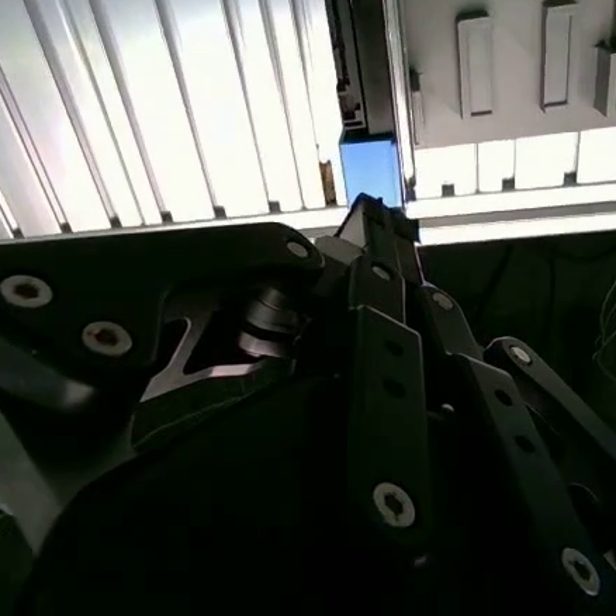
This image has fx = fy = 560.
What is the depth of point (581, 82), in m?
0.318
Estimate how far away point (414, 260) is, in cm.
14.4
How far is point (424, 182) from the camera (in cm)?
37.1
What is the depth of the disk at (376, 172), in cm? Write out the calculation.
Real size ≈ 2.0 cm
Edge pixels: (343, 176), (398, 170)
Size in pixels = √((398 - 343)² + (176 - 170)²) = 55 px
Distance = focal length × real size / size in pixels = 560 × 2.0 / 55 = 20.4 cm
